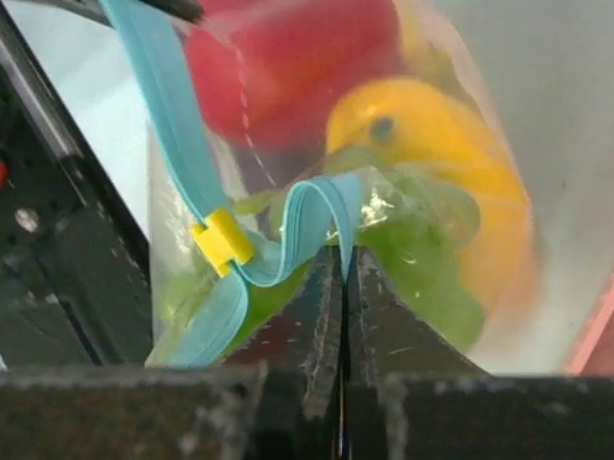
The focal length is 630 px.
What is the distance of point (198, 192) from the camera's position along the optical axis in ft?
0.498

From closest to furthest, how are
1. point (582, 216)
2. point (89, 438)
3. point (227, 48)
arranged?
point (89, 438) < point (227, 48) < point (582, 216)

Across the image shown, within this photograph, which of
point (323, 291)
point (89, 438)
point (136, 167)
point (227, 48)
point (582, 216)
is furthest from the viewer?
point (136, 167)

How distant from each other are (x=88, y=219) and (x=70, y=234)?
0.053ft

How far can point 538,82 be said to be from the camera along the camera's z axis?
390 millimetres

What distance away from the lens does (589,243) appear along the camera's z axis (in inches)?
14.68

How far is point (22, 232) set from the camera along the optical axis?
46.5 centimetres

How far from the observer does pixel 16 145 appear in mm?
472

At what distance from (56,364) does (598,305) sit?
0.356 meters

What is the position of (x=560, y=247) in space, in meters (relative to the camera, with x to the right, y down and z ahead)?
(0.156, 0.011, 0.377)

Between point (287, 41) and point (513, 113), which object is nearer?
point (287, 41)

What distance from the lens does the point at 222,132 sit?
165 mm

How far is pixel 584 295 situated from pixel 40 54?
42.9cm

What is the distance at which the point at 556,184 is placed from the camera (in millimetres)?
381

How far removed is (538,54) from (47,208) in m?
0.356

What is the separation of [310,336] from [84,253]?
39.6cm

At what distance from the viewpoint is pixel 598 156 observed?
0.376m

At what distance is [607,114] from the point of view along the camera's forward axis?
1.238ft

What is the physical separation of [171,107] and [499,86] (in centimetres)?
30.0

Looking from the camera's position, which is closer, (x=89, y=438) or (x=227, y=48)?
(x=89, y=438)

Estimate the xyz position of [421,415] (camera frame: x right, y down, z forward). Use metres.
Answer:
(0.006, 0.010, 0.035)

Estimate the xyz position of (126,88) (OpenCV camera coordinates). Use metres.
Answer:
(-0.132, -0.105, 0.466)

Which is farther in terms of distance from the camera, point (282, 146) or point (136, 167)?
point (136, 167)
